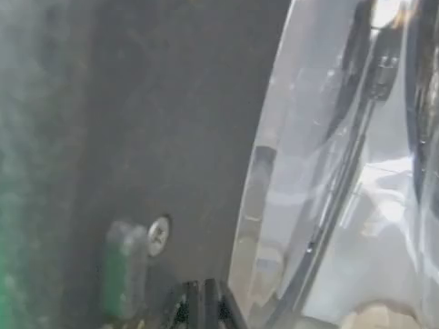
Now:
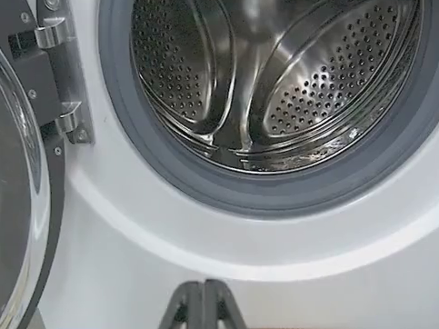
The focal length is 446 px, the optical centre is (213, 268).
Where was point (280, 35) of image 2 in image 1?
out of view
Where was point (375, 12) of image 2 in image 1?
out of view
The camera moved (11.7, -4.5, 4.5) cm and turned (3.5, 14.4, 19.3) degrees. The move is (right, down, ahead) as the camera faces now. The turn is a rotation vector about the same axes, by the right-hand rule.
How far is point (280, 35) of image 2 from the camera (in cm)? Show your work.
In image 1: out of view, so can't triangulate
Depth by eye: about 71.4 cm
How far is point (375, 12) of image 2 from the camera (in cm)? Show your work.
In image 1: out of view, so can't triangulate
Depth by eye: about 66.6 cm
